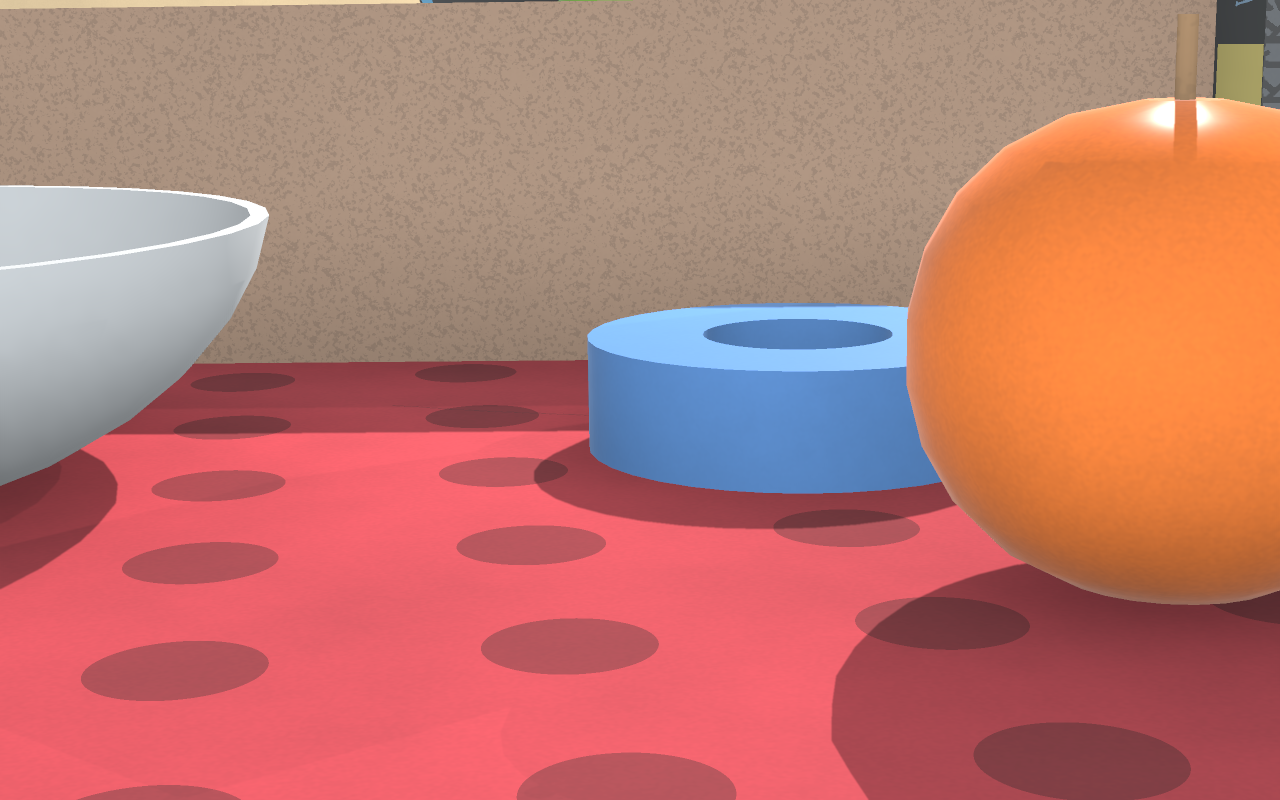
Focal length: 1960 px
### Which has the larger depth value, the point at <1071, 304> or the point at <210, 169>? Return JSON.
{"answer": "point at <210, 169>"}

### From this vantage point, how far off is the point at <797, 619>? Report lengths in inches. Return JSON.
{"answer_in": 9.4}

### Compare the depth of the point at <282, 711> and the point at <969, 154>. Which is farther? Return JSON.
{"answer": "point at <969, 154>"}

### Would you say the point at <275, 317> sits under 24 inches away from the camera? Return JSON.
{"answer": true}

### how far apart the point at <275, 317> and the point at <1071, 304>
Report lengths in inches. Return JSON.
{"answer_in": 9.3}

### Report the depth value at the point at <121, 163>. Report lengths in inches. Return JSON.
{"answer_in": 16.3}

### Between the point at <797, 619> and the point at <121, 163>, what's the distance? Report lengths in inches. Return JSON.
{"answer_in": 9.0}

